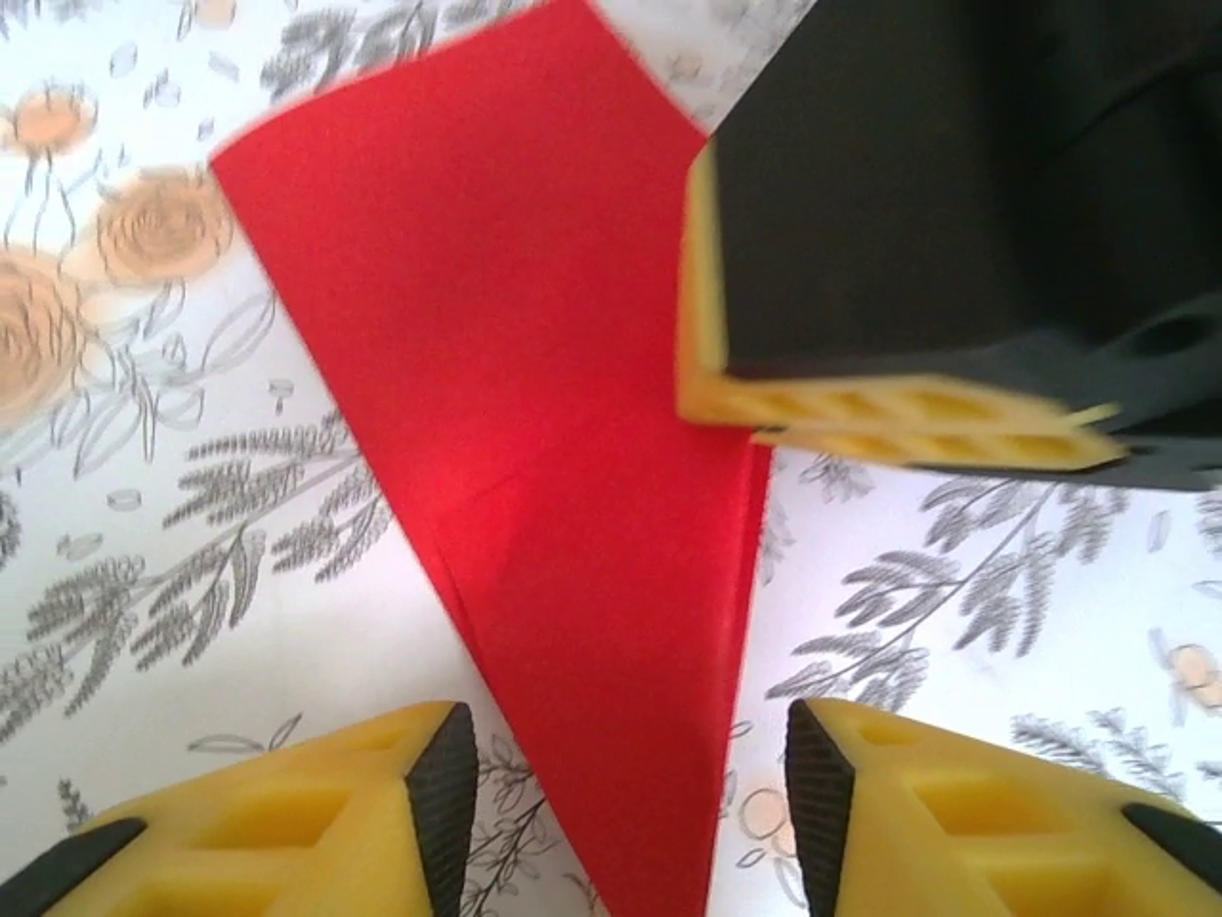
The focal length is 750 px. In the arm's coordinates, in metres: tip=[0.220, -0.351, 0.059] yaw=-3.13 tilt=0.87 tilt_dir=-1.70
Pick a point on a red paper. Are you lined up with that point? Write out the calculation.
Red paper: at (461, 220)
Spot straight below the gripper: (591, 745)
Offset right in the image ≈ -0.031 m
Offset up in the image ≈ 0.111 m
Image right, in the arm's axes = (cos(yaw), sin(yaw)) = (cos(-3.13), sin(-3.13)) = (-1.000, -0.012)
Image up, in the arm's axes = (-sin(yaw), cos(yaw)) = (0.012, -1.000)
Move = offset right × image right + offset up × image up = -0.031 × (-1.000, -0.012) + 0.111 × (0.012, -1.000) = (0.032, -0.111) m
Target = tip + move = (0.220, -0.351) + (0.032, -0.111) = (0.252, -0.462) m
Length of the move = √(0.032² + (-0.111)²) = 0.116 m
Lined up (within 0.02 m)? 0.116 ≥ 0.02, so no
